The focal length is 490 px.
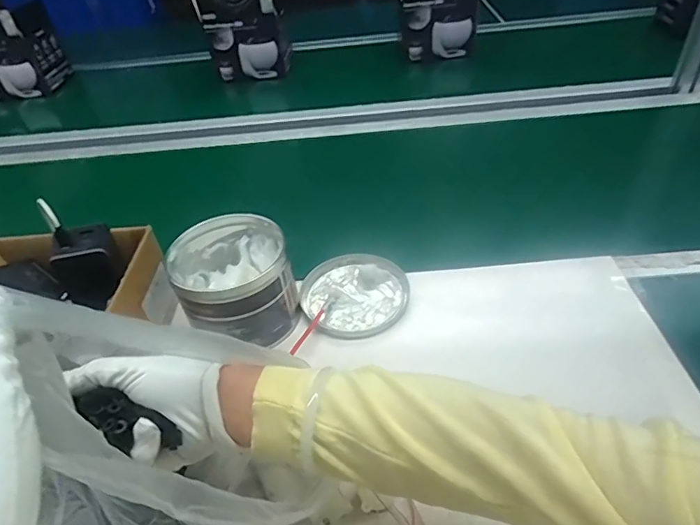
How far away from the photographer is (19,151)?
0.972 m

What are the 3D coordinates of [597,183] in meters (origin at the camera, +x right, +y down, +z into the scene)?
(0.589, -0.186, 1.168)

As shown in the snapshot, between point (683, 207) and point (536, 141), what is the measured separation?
47.4 cm

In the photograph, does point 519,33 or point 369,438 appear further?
point 519,33

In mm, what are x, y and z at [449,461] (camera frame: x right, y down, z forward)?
(56, 113, 267)

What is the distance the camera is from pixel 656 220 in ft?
4.051

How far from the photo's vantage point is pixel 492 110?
37.77 inches

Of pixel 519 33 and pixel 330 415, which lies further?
pixel 519 33

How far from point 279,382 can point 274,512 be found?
0.083 m

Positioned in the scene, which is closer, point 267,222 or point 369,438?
point 369,438

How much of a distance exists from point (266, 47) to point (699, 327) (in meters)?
0.977

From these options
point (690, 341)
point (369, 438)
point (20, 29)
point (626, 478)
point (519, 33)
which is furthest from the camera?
point (519, 33)

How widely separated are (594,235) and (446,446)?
1.228m

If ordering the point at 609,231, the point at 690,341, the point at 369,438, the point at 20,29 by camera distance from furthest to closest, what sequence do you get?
1. the point at 609,231
2. the point at 20,29
3. the point at 690,341
4. the point at 369,438

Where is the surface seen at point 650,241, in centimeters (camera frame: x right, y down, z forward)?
(80.3, -5.4, 129.8)

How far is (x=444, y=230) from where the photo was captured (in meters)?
1.440

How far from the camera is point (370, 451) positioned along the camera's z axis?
0.929 ft

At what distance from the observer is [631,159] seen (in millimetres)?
1086

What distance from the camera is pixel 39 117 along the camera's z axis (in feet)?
4.010

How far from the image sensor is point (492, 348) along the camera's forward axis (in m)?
0.552

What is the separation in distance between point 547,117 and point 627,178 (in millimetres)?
352

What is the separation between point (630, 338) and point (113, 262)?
1.783 ft

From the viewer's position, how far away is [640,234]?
4.237ft
